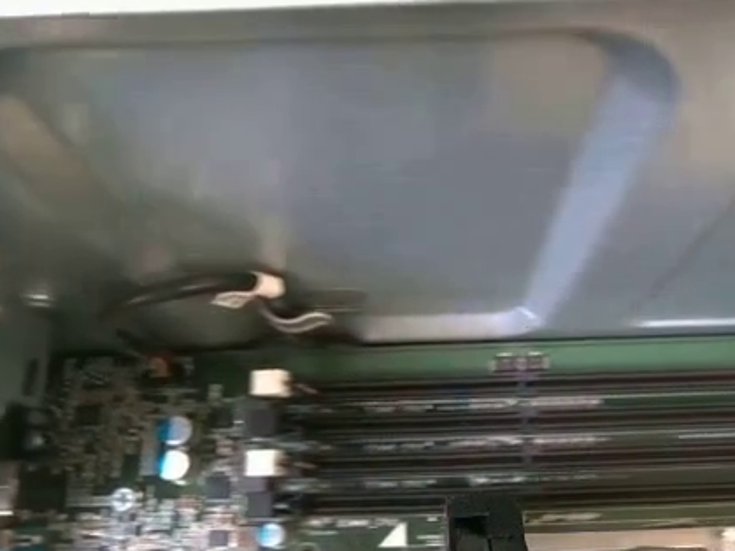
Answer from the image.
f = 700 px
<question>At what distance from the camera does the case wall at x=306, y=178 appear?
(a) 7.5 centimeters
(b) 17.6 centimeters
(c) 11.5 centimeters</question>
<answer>(c) 11.5 centimeters</answer>
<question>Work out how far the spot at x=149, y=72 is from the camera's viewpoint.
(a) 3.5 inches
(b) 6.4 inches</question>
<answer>(a) 3.5 inches</answer>
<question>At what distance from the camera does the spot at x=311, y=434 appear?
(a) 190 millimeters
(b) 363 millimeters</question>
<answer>(a) 190 millimeters</answer>
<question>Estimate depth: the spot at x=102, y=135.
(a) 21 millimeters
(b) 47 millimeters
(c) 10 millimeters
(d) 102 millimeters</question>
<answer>(d) 102 millimeters</answer>
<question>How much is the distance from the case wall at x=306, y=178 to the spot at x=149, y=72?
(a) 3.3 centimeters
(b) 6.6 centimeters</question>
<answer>(a) 3.3 centimeters</answer>
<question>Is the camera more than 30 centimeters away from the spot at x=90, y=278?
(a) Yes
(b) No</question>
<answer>(b) No</answer>
